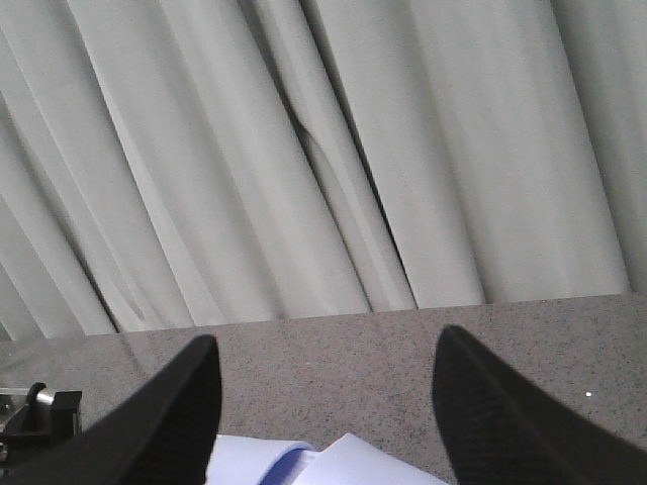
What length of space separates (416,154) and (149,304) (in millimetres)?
612

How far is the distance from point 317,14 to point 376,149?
182 millimetres

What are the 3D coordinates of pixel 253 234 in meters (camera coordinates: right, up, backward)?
(-0.123, -0.005, -0.820)

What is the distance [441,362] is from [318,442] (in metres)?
0.46

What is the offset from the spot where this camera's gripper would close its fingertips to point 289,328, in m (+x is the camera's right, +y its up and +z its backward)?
(-0.061, -0.124, -0.675)

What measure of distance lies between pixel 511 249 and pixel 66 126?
72.5cm

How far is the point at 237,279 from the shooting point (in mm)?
838

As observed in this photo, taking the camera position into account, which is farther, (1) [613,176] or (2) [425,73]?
(2) [425,73]

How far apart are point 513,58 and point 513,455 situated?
54.4 cm

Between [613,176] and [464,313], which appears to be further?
[464,313]

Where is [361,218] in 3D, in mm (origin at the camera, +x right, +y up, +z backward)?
(47, 18, -688)

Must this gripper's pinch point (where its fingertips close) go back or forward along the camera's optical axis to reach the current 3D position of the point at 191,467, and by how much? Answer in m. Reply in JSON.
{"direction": "back", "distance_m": 0.026}

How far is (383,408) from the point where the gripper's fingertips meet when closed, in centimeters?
45.6

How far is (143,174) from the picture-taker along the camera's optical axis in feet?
2.66

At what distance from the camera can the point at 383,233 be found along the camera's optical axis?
690 mm

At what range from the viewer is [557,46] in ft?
1.70

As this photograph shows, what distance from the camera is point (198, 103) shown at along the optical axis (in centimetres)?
75.7

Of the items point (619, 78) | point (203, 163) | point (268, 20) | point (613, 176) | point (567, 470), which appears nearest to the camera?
point (567, 470)

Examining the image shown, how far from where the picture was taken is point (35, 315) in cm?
112.9

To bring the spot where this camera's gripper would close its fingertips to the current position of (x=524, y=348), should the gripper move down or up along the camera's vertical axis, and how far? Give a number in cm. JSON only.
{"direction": "down", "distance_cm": 9.8}

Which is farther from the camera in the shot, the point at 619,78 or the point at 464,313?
the point at 464,313

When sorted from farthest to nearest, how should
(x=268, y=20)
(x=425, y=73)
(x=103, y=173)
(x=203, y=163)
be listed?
1. (x=103, y=173)
2. (x=203, y=163)
3. (x=268, y=20)
4. (x=425, y=73)

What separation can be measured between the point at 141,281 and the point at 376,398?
55.7 centimetres

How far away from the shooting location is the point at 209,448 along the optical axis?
102mm

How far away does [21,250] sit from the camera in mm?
1050

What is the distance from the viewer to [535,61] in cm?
52.7

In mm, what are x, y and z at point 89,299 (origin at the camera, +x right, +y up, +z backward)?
(-495, -141, -1038)
